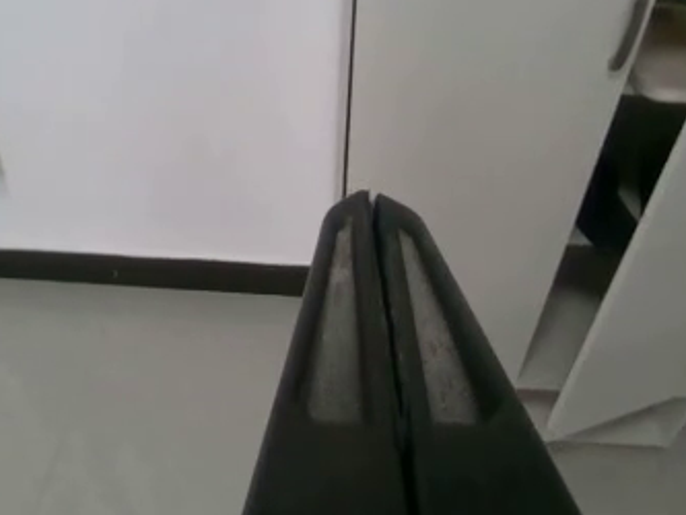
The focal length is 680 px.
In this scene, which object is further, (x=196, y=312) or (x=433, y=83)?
(x=196, y=312)

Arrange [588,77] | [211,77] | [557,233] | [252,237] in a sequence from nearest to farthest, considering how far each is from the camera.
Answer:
[588,77] < [557,233] < [211,77] < [252,237]

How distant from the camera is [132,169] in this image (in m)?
0.98

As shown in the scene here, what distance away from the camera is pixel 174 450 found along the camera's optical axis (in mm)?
945

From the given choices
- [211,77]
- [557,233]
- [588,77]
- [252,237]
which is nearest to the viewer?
[588,77]

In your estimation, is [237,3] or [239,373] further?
[239,373]

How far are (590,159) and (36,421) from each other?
2.677 ft

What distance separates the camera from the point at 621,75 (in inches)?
22.46

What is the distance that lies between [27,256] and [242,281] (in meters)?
0.35

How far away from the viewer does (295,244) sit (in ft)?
3.52

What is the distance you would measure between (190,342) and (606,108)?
0.71 m

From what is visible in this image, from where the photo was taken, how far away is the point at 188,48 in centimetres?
84.4

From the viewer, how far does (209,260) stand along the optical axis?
43.23 inches

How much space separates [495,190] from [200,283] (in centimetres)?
61.9

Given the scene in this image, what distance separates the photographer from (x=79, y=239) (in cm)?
107.6

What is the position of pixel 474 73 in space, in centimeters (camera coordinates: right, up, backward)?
(10.9, 15.4, -56.7)

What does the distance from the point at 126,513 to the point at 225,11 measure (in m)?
0.65

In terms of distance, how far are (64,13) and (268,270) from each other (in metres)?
0.49

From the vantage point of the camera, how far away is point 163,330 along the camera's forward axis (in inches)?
42.40

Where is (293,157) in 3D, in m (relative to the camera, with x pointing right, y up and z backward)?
(-0.071, 0.142, -0.958)

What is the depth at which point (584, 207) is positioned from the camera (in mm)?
809

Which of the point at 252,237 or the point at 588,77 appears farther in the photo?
the point at 252,237

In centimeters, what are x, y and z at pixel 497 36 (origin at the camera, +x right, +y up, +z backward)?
(12.3, 17.7, -54.3)
